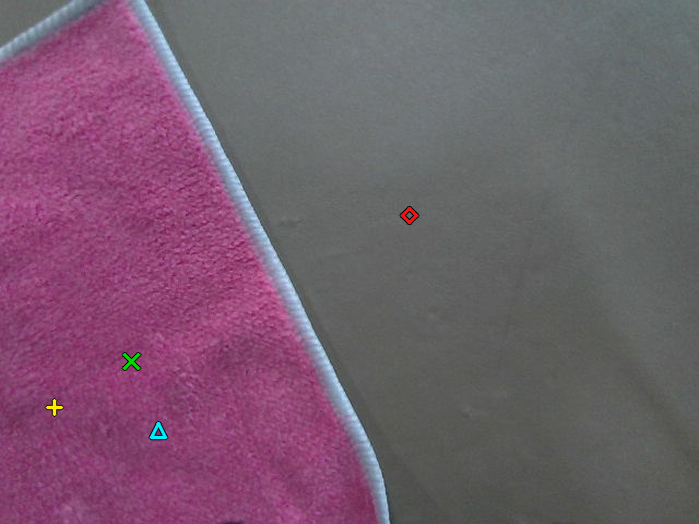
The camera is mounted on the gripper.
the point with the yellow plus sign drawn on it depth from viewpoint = 0.197 meters.
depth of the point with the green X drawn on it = 0.193 meters.
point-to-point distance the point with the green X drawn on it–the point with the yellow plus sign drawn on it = 0.037 meters.
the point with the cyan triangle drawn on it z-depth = 0.191 meters.
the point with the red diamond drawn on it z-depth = 0.183 meters.
